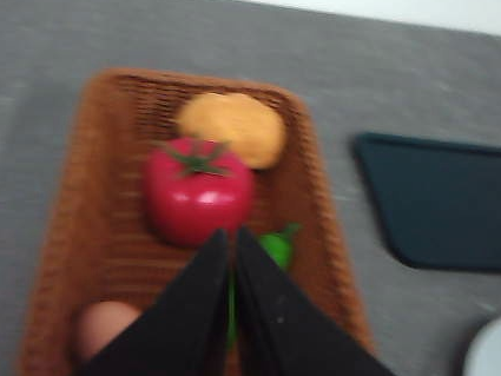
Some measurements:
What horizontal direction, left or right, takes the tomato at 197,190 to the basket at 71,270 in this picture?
left

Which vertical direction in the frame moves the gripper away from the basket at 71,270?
up

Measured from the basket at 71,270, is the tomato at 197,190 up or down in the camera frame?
up

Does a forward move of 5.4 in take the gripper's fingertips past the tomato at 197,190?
nope

